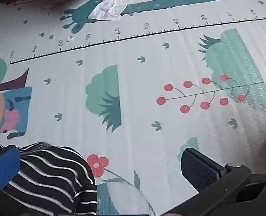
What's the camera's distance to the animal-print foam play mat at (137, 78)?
0.663 m.

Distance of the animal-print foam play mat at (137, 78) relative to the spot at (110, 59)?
0.113 m.

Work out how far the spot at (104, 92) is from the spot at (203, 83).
0.262 m.

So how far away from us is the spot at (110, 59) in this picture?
0.715 m.

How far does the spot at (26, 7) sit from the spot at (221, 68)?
0.881 m.

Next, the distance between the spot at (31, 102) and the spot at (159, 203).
0.452 m.

